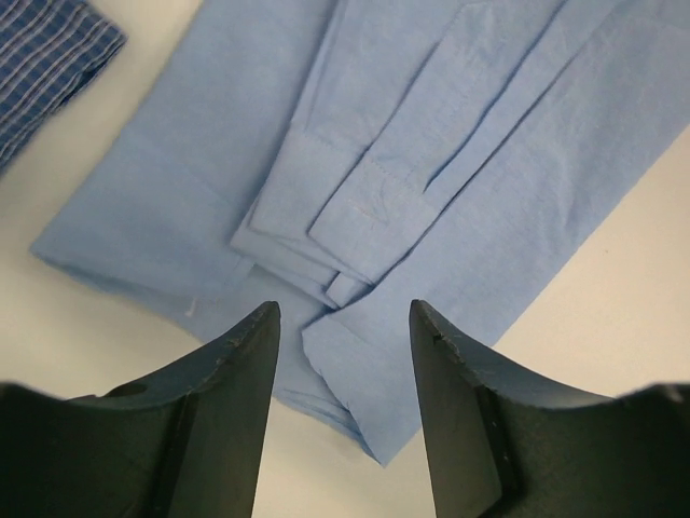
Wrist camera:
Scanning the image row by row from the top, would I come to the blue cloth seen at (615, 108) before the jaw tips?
yes
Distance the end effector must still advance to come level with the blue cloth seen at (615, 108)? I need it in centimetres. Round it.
14
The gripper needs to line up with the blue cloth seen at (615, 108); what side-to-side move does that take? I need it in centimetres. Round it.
right 16
